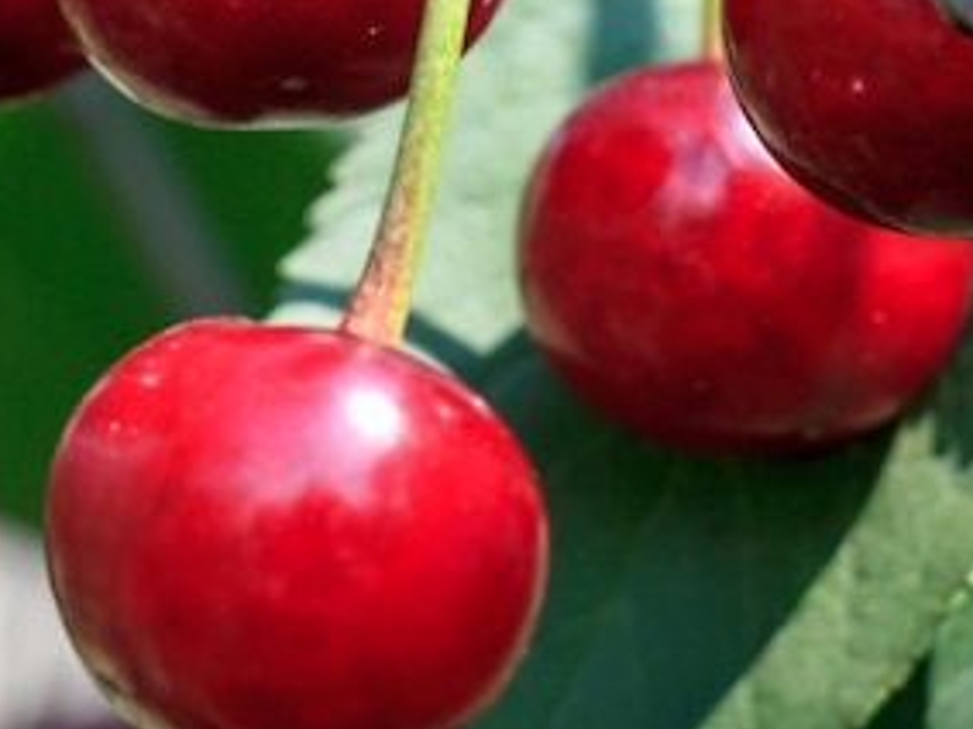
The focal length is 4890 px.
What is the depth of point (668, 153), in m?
0.24
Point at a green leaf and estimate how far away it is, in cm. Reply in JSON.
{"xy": [672, 545], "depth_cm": 25.5}
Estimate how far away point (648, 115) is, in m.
0.24
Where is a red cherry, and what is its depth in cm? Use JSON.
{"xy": [293, 548], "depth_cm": 20.3}
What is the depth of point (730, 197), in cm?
23.8
